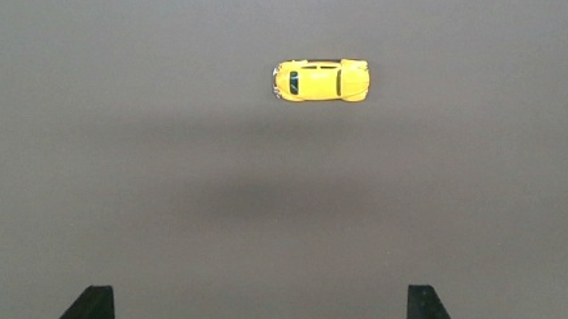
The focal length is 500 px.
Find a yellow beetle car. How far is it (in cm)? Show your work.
Location: (299, 80)
Edges: (273, 80), (369, 80)
Size in the image = 369 - 273 = 96 px
Physical size: about 10.8 cm
Depth = focal length * physical size / size in the image = 500 * 10.8 / 96 = 56.2 cm
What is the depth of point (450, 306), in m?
0.64
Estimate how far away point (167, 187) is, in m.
0.60
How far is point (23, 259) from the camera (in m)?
0.61
